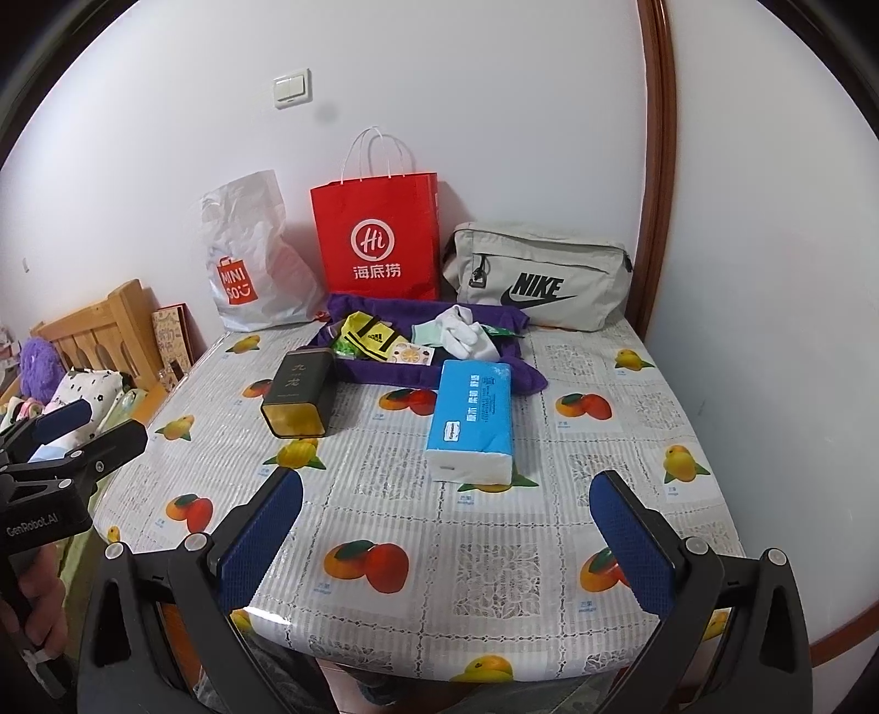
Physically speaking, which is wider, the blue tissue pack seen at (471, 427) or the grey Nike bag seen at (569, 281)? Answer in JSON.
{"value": "grey Nike bag"}
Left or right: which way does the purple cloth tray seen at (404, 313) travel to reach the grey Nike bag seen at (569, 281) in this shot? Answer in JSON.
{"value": "right"}
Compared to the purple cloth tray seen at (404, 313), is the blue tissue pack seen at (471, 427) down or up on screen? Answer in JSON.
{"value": "down"}
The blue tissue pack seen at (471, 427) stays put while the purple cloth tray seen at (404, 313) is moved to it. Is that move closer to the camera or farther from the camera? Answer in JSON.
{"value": "closer"}
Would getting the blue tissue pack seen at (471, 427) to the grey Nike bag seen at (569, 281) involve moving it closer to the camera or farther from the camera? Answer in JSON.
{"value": "farther"}
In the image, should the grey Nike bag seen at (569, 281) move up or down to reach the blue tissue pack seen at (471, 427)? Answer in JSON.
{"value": "down"}
